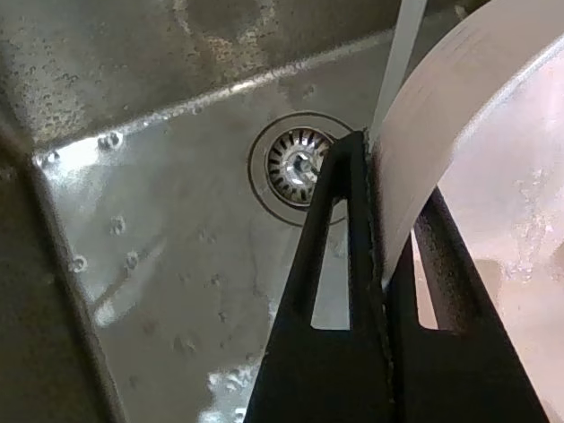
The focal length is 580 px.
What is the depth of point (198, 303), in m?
0.512
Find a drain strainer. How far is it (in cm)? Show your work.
Position in the image: (292, 142)
Endpoints: (265, 207), (313, 114)
Apparent size = √((313 − 265)² + (207 − 114)²) = 105 px
Physical size ≈ 10.6 cm
Distance from the camera = focal length × physical size / apparent size = 580 × 10.6 / 105 = 58.6 cm
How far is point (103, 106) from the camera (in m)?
0.518
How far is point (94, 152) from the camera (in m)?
0.545
